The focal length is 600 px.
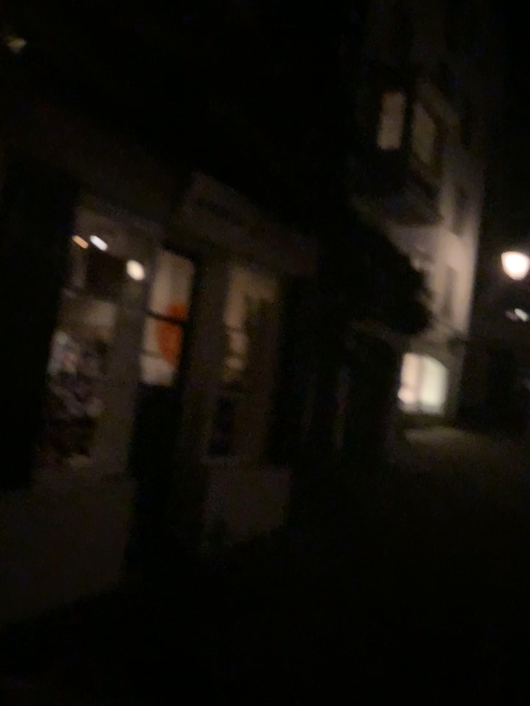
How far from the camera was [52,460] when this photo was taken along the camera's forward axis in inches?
137

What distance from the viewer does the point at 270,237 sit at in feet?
15.6

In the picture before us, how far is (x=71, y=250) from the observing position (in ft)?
11.1

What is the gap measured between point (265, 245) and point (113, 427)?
1857 mm

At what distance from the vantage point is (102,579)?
377cm

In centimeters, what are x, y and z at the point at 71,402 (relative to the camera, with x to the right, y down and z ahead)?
(-122, 36, 379)

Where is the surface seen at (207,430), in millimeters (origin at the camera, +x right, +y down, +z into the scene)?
(-453, 676, 4758)

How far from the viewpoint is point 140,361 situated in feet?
14.0

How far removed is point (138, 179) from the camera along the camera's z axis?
3730mm

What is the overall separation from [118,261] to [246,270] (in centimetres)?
122

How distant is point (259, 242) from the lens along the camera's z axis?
4.72m

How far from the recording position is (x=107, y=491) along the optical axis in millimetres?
3838

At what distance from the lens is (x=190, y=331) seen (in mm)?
4723

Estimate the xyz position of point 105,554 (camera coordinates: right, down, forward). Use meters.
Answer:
(-1.01, 1.32, 3.79)
